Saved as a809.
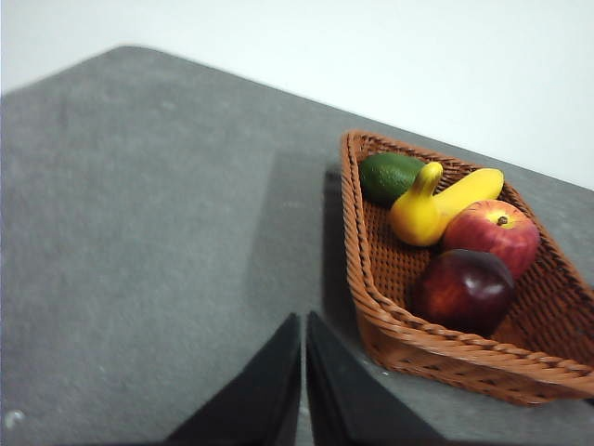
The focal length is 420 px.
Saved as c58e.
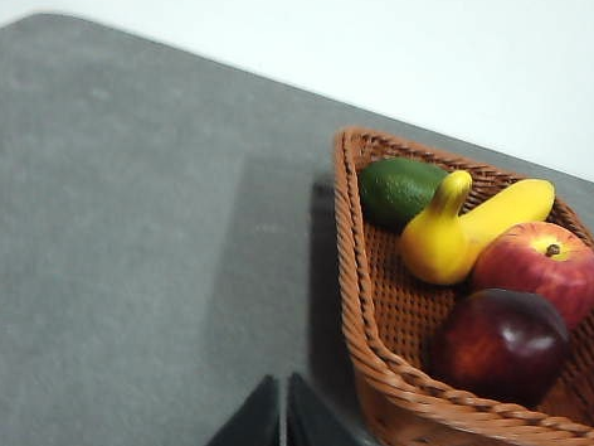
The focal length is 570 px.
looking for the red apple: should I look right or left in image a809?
right
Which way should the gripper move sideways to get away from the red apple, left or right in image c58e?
left
